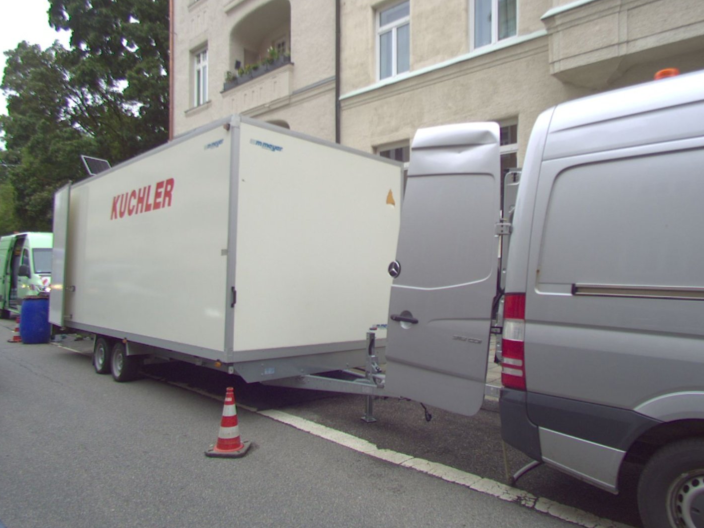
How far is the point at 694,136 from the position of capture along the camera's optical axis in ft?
8.18

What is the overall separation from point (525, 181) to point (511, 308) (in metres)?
0.80

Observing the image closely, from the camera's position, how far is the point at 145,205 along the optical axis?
609 cm

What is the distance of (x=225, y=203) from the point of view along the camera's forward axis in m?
4.72

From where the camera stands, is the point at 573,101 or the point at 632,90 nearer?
the point at 632,90

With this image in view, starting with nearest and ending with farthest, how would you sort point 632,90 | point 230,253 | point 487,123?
point 632,90, point 487,123, point 230,253

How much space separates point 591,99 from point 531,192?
2.04ft

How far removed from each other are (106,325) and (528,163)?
6007mm

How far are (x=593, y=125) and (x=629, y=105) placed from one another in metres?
0.21

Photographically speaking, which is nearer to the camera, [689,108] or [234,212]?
[689,108]

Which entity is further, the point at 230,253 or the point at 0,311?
the point at 0,311

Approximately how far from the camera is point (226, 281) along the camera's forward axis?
4646mm

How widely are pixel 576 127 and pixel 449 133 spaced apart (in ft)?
2.83

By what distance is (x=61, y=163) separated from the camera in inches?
1058

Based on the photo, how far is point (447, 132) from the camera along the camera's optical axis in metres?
3.52

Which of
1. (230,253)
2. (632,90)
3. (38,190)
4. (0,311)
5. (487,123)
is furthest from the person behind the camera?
(38,190)

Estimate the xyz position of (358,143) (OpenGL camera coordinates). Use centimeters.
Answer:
(8, 134, -567)

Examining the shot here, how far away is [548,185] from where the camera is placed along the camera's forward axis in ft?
9.82

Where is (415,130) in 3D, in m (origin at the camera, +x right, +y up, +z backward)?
(0.48, 0.97, -3.69)

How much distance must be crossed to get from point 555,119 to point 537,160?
10.5 inches

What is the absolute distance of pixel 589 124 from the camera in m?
2.89

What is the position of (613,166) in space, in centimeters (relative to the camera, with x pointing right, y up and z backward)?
(147, 53, -275)

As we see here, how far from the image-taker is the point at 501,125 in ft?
10.5
